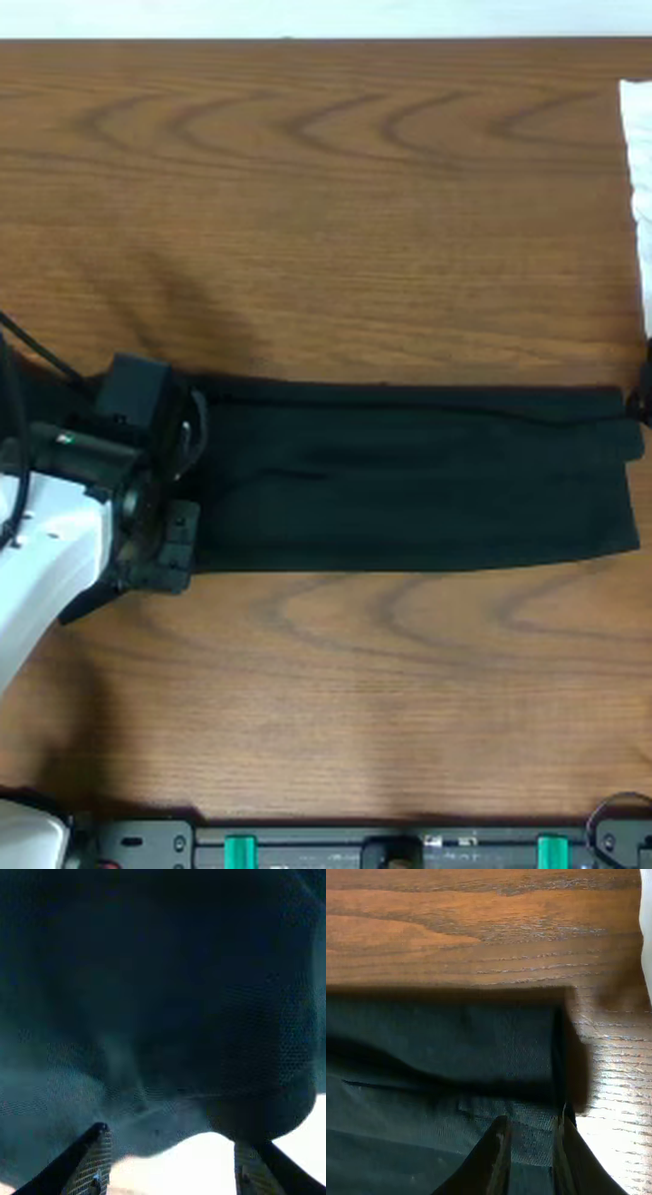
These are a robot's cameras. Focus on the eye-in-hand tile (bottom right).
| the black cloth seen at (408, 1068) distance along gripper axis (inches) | 3 |
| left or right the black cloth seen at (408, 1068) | left |
